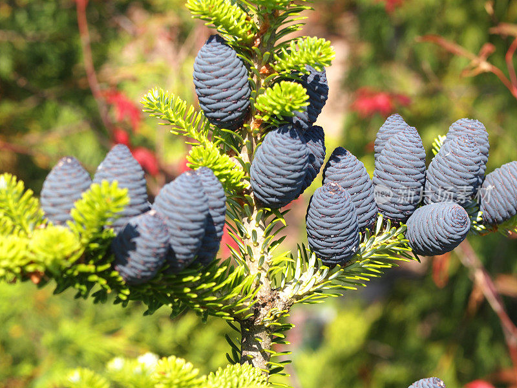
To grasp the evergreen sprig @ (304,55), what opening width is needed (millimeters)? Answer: around 22 mm
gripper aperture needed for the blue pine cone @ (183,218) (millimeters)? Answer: around 30 mm
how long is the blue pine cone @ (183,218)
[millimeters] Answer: around 56 mm
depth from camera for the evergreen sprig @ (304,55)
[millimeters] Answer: around 443 mm
